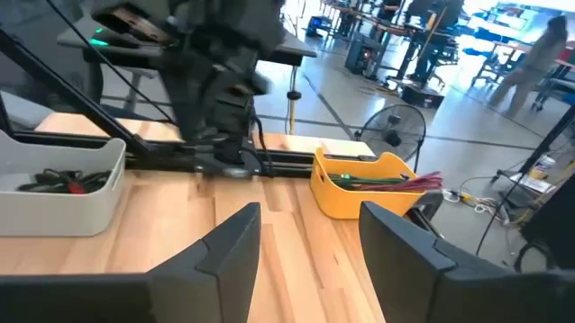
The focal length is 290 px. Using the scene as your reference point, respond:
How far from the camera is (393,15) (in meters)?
4.22

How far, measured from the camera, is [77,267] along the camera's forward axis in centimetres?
34.9

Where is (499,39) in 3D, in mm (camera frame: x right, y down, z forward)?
(3300, -1905, 4529)

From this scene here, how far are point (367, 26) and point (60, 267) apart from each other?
199.69 inches

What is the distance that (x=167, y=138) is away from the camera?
2.032 feet

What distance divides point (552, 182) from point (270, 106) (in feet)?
8.42

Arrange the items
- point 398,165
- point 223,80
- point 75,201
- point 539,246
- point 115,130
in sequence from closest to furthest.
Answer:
point 223,80
point 75,201
point 115,130
point 398,165
point 539,246

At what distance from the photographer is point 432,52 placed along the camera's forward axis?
13.307 feet

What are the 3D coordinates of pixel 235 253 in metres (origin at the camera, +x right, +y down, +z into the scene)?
(-0.012, 0.021, 0.067)

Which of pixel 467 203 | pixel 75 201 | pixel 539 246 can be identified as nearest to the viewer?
pixel 75 201

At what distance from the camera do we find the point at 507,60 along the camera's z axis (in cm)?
456.3

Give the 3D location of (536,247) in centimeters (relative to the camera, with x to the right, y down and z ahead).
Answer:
(154.0, 53.5, 179.4)

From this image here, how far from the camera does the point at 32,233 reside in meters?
0.36

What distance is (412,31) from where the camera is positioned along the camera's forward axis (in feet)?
13.19

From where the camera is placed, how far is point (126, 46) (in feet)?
2.76

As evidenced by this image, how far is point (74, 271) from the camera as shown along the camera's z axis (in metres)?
0.34

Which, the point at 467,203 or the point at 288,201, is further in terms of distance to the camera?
the point at 467,203

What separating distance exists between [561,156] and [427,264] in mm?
3444

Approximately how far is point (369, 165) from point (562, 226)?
2.01m

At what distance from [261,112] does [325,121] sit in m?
0.68

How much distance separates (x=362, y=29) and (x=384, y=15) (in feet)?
1.42

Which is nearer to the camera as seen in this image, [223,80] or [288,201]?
[223,80]

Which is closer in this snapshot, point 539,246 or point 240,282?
point 240,282
